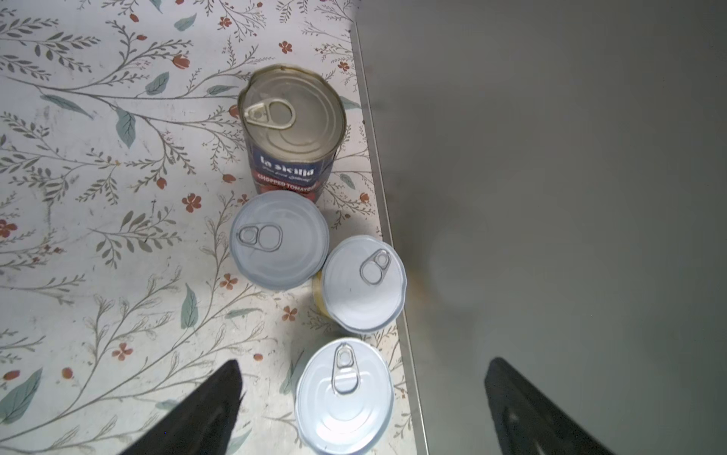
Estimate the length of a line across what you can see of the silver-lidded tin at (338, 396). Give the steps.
Actual span ≈ 7.4 cm
Endpoints: (295, 396), (393, 396)
Span in the image = 393 - 295 = 98 px
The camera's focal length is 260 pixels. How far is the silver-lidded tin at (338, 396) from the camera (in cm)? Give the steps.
Distance = focal length × actual span / span in the image = 260 × 7.4 / 98 = 19.6 cm
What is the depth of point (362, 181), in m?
0.30
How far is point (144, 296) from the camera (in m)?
0.21
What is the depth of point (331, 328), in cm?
25.3
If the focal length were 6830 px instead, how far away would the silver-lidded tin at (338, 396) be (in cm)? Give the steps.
Distance = focal length × actual span / span in the image = 6830 × 7.4 / 98 = 515.7 cm
